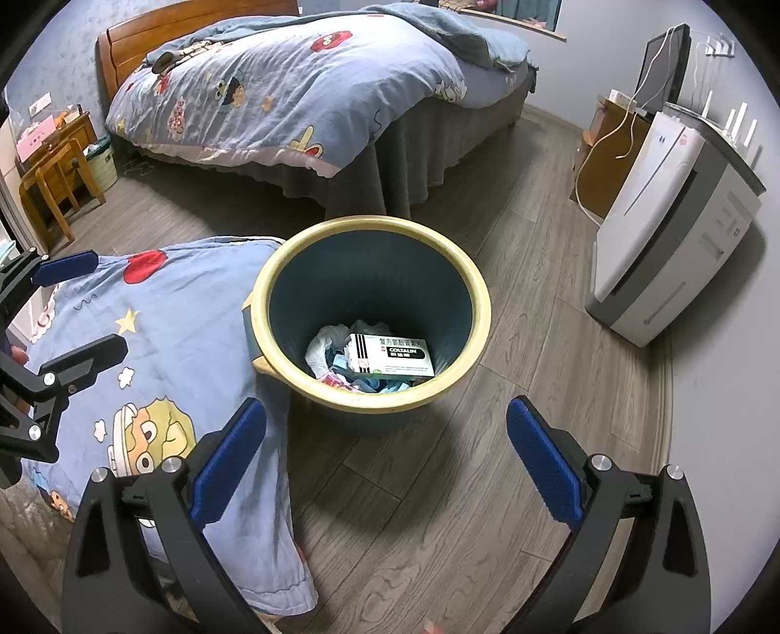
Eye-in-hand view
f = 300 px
If the length of the box near (x=383, y=357) is found by multiplying the length of the bin near (x=372, y=269) by some factor, would a factor bigger than 1 be wrong? Yes.
Should the robot plan a wider path for the box near (x=383, y=357) than for the bin near (x=372, y=269)? No.
